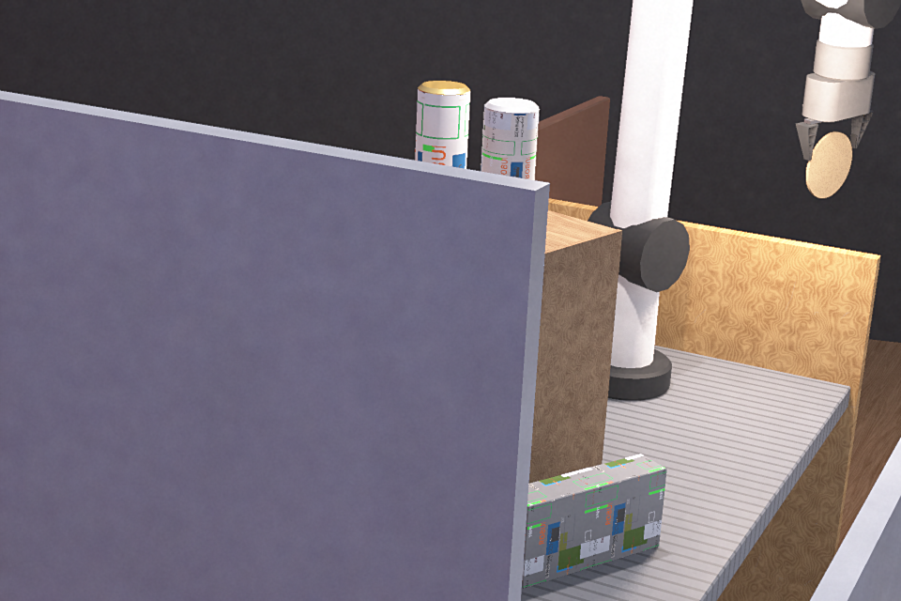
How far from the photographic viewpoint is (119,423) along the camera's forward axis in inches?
39.73

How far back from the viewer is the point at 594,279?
1.519m

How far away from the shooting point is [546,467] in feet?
5.060

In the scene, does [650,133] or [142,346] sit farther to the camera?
[650,133]

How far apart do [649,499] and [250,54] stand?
3.139 metres

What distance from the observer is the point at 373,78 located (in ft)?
14.187

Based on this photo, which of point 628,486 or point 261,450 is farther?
point 628,486

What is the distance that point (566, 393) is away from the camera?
1535mm

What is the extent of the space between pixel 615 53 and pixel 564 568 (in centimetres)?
290.3

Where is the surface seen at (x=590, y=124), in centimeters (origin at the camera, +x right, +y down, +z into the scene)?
(34.6, -43.3, 369.6)

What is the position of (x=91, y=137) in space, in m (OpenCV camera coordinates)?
(-0.228, -0.103, 0.952)

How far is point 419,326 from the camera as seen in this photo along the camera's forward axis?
2.884 feet

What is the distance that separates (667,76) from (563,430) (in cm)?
46.8

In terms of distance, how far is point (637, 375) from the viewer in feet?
6.073

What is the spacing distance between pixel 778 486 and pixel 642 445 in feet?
0.550

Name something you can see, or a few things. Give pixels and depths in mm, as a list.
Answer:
- box (592,517): 1438 mm

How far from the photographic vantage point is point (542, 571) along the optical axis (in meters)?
1.422

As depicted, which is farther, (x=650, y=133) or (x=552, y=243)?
(x=650, y=133)
